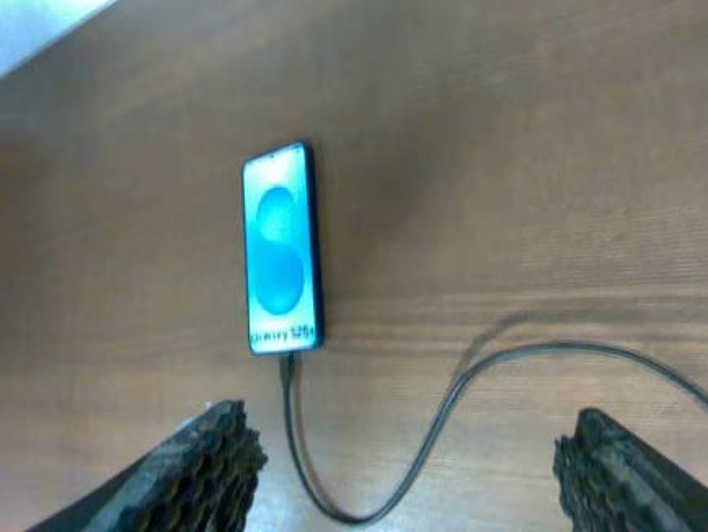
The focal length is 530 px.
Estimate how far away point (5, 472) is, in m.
0.628
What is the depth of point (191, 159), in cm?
50.4
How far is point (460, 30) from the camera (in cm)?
35.9
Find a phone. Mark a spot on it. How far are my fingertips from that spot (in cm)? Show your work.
Where the fingertips would meet: at (411, 430), depth ~ 9.5 cm
Phone: at (281, 247), depth ~ 41.1 cm
Ahead = object depth - fingertip depth = 41.1 - 9.5 = 31.6 cm
Right of the fingertips ~ -10.2 cm
Down from the fingertips ~ -2.6 cm
Total distance = sqrt(ahead**2 + right**2 + down**2) = sqrt(31.6**2 + (-10.2)**2 + (-2.6)**2) = 33.3 cm
